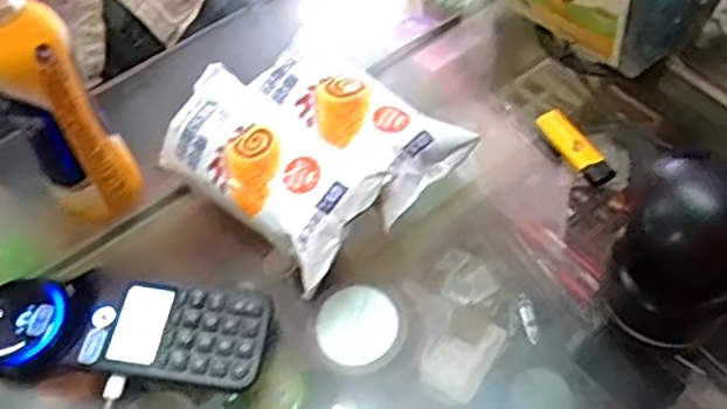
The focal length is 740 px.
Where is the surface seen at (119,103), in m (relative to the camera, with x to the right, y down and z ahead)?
(-0.327, -0.136, 0.998)

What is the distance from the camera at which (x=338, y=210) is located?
20.39 inches

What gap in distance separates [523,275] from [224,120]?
0.401m

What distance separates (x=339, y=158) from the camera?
1.787 feet

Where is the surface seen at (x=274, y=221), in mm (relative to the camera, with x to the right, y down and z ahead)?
(-63, 12, 528)

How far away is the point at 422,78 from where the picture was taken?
84.8 cm

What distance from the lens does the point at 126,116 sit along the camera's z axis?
39.60 inches

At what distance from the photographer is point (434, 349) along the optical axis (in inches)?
29.41

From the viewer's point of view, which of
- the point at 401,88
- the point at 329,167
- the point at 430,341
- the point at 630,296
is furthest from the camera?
the point at 401,88

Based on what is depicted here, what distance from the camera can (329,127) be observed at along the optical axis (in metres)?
0.581

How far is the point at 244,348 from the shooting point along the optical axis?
499 mm

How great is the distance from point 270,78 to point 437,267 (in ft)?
0.987

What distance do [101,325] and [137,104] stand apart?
56.0 cm

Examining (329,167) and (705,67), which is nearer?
(329,167)

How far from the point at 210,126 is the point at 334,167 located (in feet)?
0.361

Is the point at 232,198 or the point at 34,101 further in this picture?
the point at 232,198

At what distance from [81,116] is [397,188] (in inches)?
9.13

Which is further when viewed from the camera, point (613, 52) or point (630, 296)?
point (613, 52)

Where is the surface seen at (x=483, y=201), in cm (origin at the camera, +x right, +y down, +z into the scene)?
(13.6, -0.3, 84.7)

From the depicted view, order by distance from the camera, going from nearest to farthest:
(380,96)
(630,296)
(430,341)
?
1. (630,296)
2. (380,96)
3. (430,341)

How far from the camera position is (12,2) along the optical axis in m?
0.464

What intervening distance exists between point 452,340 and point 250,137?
0.320 m

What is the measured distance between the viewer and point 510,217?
0.839m
